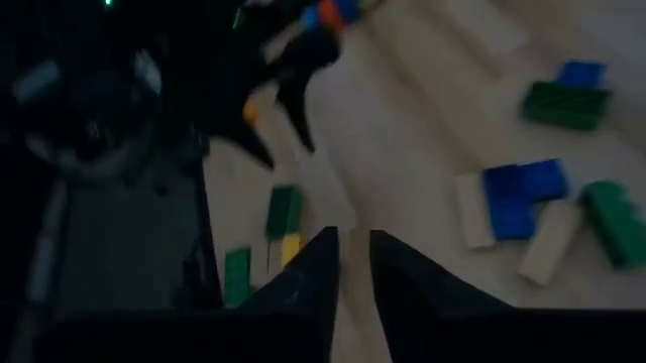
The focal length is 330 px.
Relative to the small yellow brick near (293, 240), is the gripper on the right or the left in this photo?
(A) right (B) left
-> A
Is the blue block near (581, 74) within 480 mm of the gripper's fingertips by straight-line distance?
(A) Yes (B) No
-> A
Toward the small yellow brick near (293, 240), does the blue block near (581, 74) need to move up or down in the image?
(A) down (B) up
-> A
